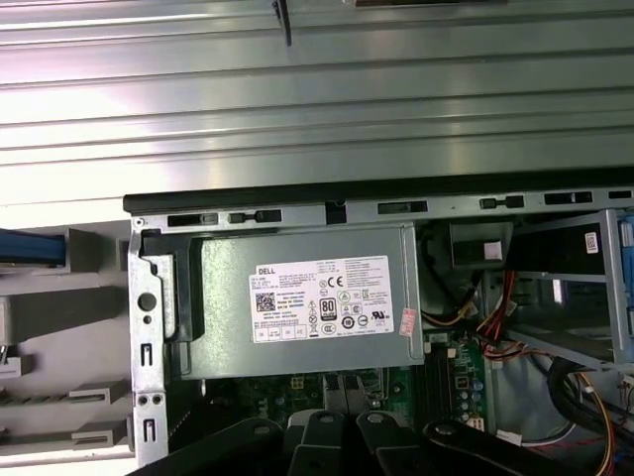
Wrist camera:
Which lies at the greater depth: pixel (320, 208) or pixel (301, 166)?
pixel (301, 166)
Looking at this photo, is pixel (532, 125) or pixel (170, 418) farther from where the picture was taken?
pixel (532, 125)
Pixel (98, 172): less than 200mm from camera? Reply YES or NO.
NO
